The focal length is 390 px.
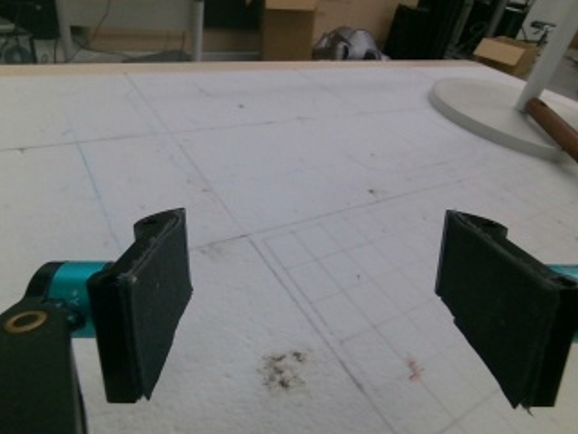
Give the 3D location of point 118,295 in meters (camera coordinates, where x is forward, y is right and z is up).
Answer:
(0.066, -0.029, -0.013)

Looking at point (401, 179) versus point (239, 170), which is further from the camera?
point (401, 179)

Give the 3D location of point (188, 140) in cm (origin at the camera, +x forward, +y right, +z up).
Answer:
(29.0, -7.5, 5.8)

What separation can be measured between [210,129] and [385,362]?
8.69 inches

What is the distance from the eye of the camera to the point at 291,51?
224.8 centimetres

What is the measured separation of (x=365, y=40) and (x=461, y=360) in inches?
105.60

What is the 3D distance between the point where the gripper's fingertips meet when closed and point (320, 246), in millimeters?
108

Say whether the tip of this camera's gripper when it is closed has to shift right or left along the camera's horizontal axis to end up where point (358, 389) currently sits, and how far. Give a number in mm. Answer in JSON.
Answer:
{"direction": "right", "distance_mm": 21}

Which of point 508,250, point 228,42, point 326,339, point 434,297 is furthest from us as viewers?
point 228,42

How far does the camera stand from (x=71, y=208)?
20.7 cm

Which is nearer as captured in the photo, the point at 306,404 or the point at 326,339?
the point at 306,404

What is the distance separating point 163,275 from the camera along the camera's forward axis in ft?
0.269

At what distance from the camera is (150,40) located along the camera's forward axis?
7.394 feet

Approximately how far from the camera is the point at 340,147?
0.325 meters

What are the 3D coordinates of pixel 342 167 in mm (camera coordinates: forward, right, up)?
(297, 40, 38)

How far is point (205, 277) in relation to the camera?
186 mm

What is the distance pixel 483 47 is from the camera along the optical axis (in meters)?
2.851

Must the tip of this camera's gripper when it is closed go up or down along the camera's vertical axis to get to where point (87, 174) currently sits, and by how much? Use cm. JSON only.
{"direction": "up", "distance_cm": 3.2}

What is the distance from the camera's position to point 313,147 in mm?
316

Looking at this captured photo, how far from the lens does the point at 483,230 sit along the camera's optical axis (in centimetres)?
9.1

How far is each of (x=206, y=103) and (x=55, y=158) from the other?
5.71 inches

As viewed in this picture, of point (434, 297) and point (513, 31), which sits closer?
point (434, 297)

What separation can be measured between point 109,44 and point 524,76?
9.149 ft

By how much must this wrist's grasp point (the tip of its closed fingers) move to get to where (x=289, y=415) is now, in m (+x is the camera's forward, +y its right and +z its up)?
(0.029, -0.006, -0.066)

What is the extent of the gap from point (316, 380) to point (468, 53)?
13.117 ft

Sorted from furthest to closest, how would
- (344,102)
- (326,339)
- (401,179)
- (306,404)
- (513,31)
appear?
(513,31) > (344,102) > (401,179) > (326,339) > (306,404)

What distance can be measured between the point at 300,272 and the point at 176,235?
11.8 centimetres
